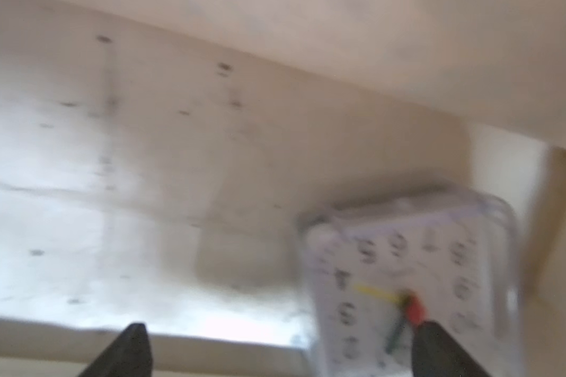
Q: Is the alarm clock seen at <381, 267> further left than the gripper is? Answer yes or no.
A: no
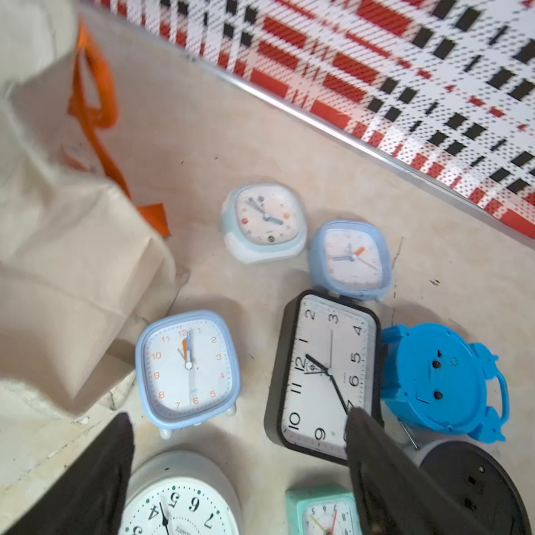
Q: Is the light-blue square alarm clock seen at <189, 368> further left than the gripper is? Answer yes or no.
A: yes
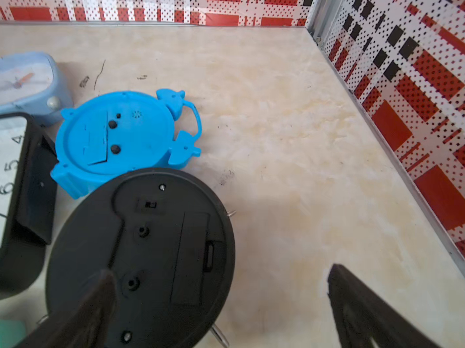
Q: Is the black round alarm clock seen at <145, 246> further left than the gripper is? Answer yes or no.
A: yes
